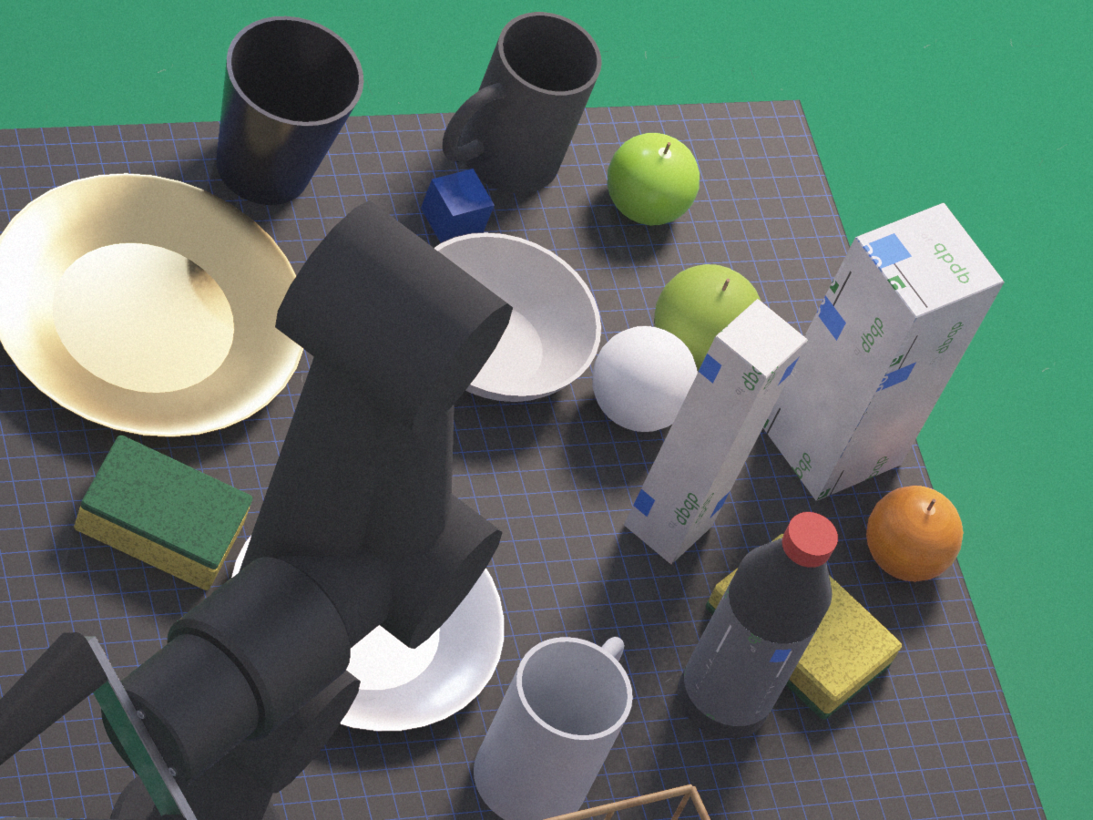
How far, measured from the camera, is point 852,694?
2790mm

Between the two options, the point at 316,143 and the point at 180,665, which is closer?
the point at 180,665

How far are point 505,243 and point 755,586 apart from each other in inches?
13.81

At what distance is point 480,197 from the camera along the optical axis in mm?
2910

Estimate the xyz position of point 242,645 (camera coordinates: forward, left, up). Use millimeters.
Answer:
(2239, 151, -117)

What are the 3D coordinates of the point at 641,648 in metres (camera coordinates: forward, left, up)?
(2.776, -0.059, -0.147)

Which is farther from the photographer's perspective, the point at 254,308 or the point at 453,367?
the point at 254,308

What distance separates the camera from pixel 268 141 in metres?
2.836

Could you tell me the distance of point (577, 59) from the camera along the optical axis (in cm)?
293.3

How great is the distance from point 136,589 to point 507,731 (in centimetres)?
24.9

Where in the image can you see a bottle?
(760,630)

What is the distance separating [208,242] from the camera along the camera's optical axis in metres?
2.858

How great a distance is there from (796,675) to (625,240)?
348 mm

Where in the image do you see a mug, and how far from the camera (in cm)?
(554, 729), 259.9 cm

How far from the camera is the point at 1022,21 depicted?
4.094m

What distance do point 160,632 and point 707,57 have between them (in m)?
1.401

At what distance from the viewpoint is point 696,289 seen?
287.1cm

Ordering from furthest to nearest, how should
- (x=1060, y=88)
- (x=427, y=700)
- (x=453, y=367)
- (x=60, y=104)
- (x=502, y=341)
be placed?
(x=1060, y=88) → (x=60, y=104) → (x=502, y=341) → (x=427, y=700) → (x=453, y=367)

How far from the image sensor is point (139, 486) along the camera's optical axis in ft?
8.899
